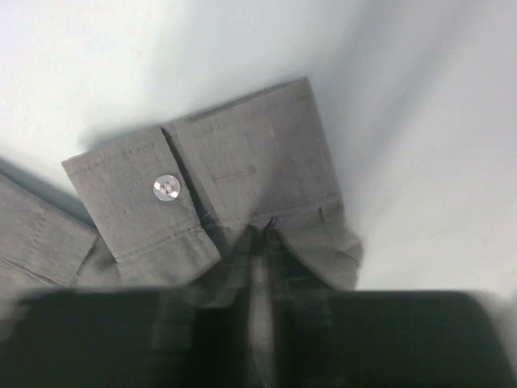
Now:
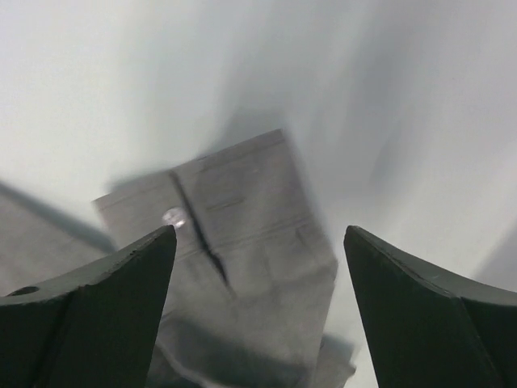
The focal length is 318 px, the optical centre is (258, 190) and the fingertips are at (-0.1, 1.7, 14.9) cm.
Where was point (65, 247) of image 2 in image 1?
[38, 217]
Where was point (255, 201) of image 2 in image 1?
[271, 172]
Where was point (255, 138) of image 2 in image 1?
[272, 90]
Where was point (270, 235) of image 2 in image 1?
[287, 212]
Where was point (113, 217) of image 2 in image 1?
[87, 184]
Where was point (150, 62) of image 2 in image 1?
out of view
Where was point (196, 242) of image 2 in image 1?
[194, 218]
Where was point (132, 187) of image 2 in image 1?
[112, 146]
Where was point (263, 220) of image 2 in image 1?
[281, 194]
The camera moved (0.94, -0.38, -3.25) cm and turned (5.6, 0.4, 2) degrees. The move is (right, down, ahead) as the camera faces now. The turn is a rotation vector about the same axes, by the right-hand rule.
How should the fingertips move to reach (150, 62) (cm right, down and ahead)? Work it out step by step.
Same point in image 1: out of view, so can't triangulate
Depth by eye ≈ 16.5 cm
Right of the camera = (x − centre x) × depth / focal length = (150 − 258) × 16.5 / 318 = -5.6 cm
Down from the camera = (y − centre y) × depth / focal length = (62 − 190) × 16.5 / 318 = -6.6 cm
From the fingertips = (right, down, depth) − fingertips = (-5.6, -6.6, 16.5) − (-0.1, 1.7, 14.9) = (-5.5, -8.3, 1.6) cm
Is that point where the fingertips would close? no
